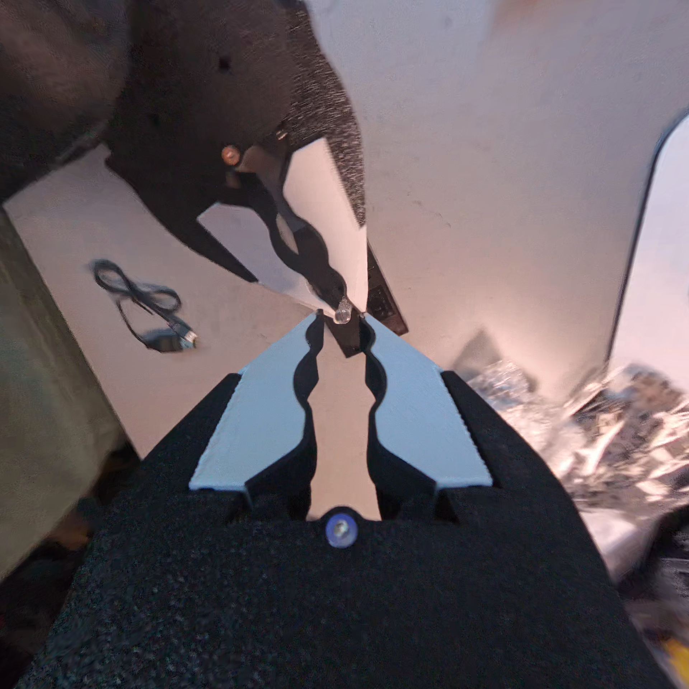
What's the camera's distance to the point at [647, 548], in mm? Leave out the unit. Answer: 329
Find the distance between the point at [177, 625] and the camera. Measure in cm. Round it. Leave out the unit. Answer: 4
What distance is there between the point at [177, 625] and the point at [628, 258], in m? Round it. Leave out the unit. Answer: 0.30
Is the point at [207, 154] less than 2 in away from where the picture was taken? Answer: No
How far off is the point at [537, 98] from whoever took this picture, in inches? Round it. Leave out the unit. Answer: 7
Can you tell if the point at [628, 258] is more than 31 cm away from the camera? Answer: No
